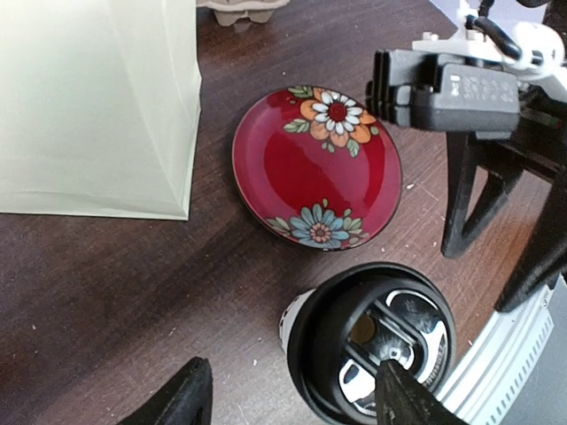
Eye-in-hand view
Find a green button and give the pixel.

I can't find the green button in this picture.

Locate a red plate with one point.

(314, 168)

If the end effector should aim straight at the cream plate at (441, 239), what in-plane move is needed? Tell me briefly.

This photo doesn't show any cream plate.

